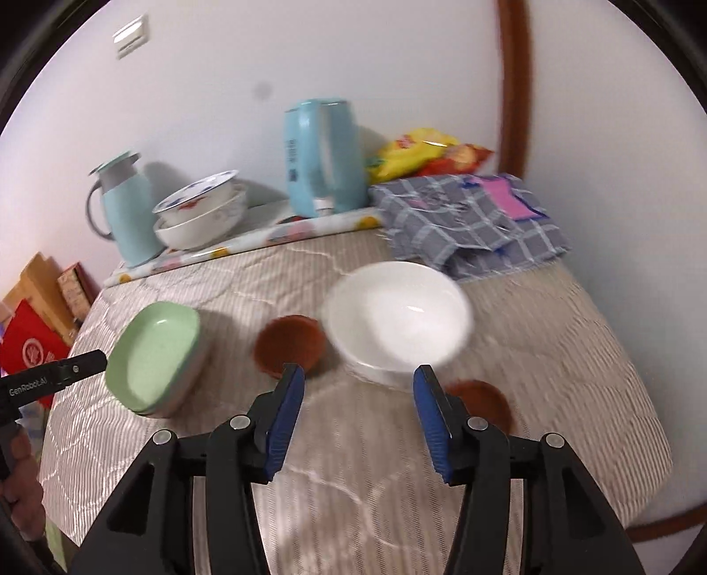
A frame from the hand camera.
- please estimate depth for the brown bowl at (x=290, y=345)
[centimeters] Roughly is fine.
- 27cm
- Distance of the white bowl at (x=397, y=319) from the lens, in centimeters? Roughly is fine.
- 27cm
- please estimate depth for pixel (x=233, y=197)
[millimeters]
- 435mm
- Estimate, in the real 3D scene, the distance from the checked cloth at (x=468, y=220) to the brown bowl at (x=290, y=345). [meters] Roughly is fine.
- 0.29m
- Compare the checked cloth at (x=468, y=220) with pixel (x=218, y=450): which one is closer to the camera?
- pixel (x=218, y=450)
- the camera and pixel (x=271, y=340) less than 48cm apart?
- yes
